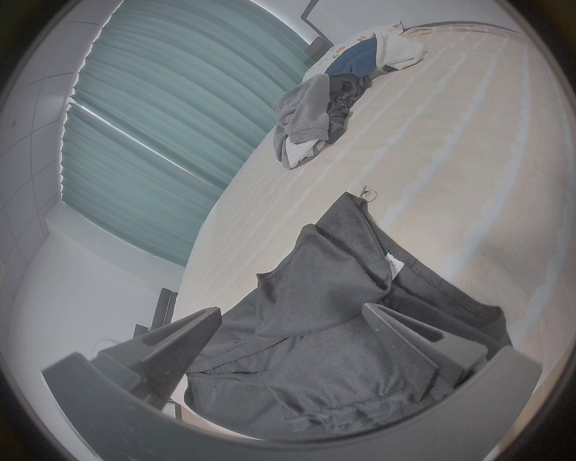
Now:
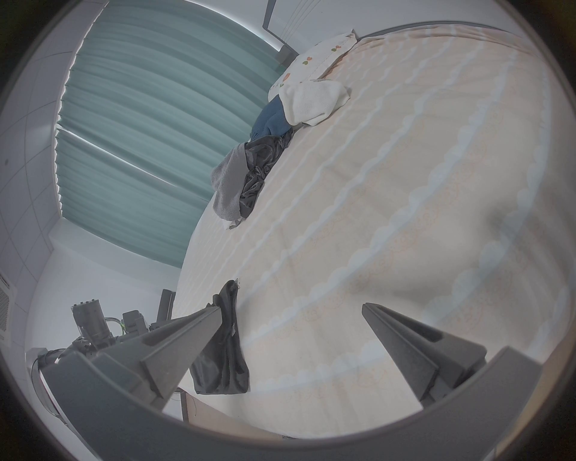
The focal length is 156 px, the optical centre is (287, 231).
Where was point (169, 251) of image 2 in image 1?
[173, 245]
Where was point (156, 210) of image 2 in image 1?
[163, 198]
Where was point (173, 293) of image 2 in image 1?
[173, 293]
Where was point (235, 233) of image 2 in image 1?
[316, 162]
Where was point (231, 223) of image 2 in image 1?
[309, 150]
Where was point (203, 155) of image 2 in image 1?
[222, 140]
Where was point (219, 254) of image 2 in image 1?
[276, 200]
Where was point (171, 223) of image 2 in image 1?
[178, 214]
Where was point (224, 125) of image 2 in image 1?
[249, 110]
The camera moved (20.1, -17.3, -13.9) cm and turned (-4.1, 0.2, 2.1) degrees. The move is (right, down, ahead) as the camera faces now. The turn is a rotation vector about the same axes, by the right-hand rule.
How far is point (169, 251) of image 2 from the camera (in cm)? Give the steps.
In image 1: (173, 245)
Lens distortion: too large to triangulate
Depth ≈ 216.0 cm
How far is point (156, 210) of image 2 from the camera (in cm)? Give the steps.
In image 1: (163, 198)
Lens distortion: too large to triangulate
Depth ≈ 163.4 cm
